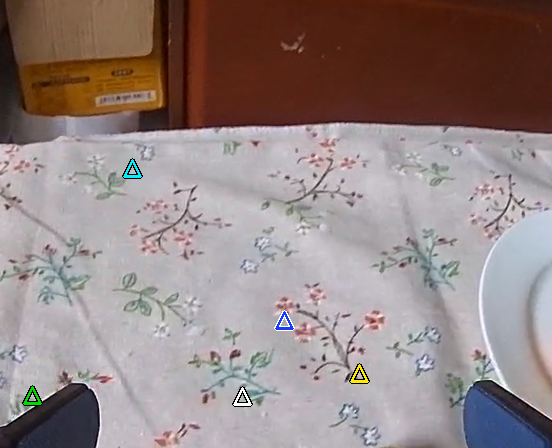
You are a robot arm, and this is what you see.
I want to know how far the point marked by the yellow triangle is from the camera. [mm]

280 millimetres

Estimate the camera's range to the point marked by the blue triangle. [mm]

299 millimetres

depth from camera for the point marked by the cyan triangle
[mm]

365 millimetres

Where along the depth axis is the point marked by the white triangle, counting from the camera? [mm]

267 millimetres

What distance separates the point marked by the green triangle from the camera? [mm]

253 millimetres

